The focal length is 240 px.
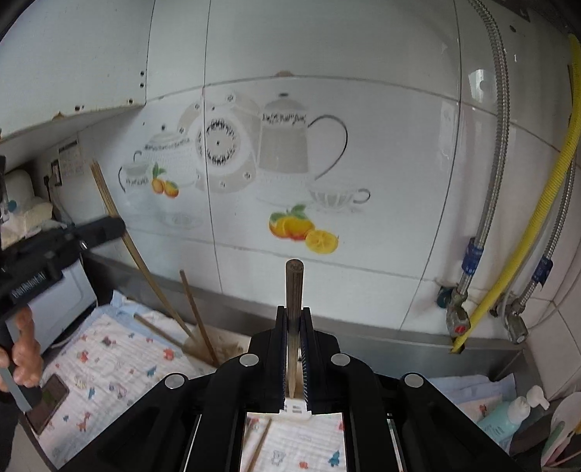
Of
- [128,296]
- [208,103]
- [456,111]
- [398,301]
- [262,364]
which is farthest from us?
[128,296]

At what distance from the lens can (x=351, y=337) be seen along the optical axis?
35.5 cm

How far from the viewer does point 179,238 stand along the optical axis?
0.403 metres

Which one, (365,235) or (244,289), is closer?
(365,235)

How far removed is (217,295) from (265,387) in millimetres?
391

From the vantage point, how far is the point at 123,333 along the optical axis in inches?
16.95

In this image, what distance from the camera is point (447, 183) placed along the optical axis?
0.244m

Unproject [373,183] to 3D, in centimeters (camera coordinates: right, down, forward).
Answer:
(10.0, -6.5, 27.5)

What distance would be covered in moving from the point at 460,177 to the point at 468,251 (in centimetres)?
9.3

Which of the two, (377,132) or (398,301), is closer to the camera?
(377,132)

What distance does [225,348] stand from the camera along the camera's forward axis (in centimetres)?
27.6

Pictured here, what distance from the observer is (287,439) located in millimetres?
276

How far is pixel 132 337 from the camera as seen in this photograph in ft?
1.404

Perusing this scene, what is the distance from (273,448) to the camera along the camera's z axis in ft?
0.850

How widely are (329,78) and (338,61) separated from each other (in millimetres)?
26

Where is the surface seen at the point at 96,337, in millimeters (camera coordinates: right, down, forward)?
(-479, 236, 403)

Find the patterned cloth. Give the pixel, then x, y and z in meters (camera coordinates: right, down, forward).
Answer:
[108,370], at (-0.390, 0.275, 0.335)

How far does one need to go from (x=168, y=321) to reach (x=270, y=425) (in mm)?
307
